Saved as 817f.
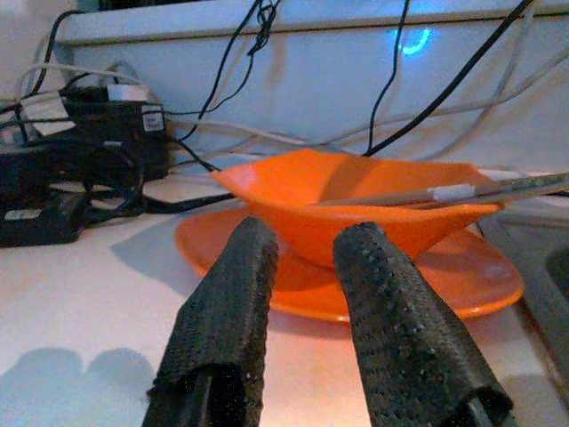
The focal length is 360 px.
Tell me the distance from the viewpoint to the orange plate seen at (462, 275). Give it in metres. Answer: Somewhere near 0.230 m.
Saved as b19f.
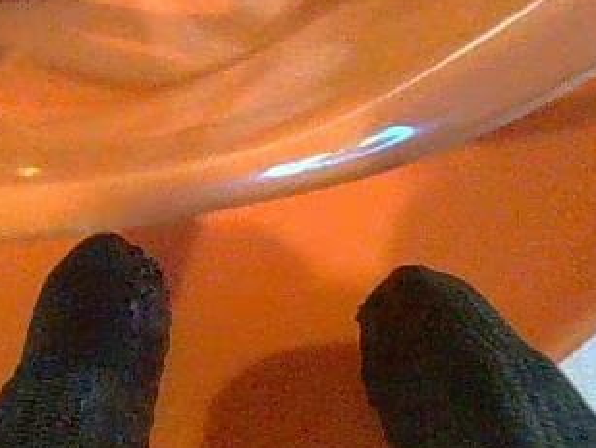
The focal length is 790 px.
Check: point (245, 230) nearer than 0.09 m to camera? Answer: nope
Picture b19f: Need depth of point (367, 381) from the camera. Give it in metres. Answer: That's 0.096 m.
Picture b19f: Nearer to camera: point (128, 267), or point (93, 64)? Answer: Point (128, 267) is nearer the lens.
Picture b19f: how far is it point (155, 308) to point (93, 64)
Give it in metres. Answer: approx 0.053 m
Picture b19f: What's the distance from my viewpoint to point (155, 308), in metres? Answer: The depth is 0.087 m.
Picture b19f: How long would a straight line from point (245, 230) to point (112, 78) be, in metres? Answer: I get 0.033 m.
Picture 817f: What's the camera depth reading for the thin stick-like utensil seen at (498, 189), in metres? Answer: Its depth is about 0.212 m.
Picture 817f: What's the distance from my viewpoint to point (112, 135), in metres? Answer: The camera is 0.462 m from point (112, 135).
